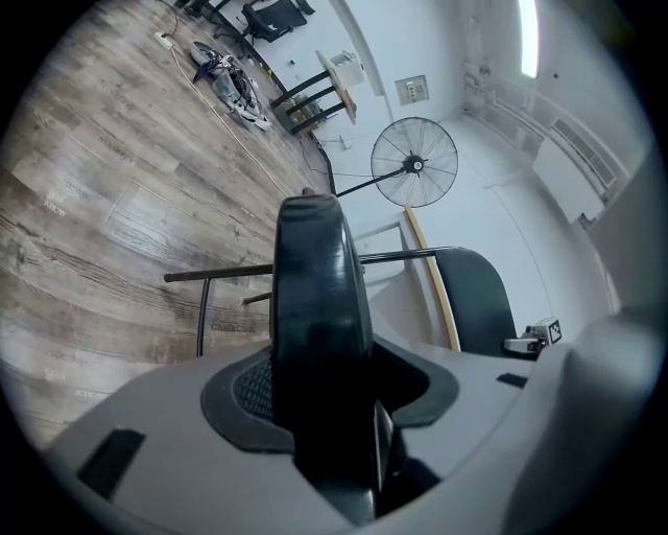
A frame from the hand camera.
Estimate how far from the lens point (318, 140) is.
Seen from the camera, point (318, 140) lies at a depth of 2.532 m.
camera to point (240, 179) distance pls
The camera depth at point (240, 179) is 0.753 m.
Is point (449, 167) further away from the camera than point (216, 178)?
yes
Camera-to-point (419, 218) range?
In camera coordinates, point (419, 218) has a depth of 1.767 m.
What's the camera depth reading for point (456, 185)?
From where the picture was taken, point (456, 185) is about 1.653 m away.
